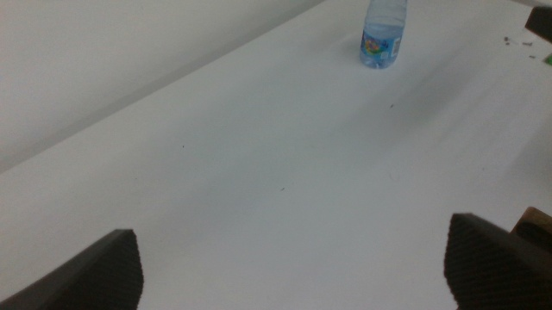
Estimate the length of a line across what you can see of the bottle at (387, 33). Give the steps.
True size: about 6.1 cm
Edge pixels: (364, 29), (401, 36)
Size in pixels = sqrt((401 - 364)^2 + (36 - 29)^2) = 38 px
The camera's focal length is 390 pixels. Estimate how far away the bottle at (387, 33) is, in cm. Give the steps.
Depth = focal length * true size / size in pixels = 390 * 6.1 / 38 = 62.6 cm
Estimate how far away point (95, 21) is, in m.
0.576
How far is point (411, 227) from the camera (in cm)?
46.5
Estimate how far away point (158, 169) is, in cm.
53.7
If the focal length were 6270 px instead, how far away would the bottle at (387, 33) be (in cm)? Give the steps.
Depth = focal length * true size / size in pixels = 6270 * 6.1 / 38 = 1006.5 cm
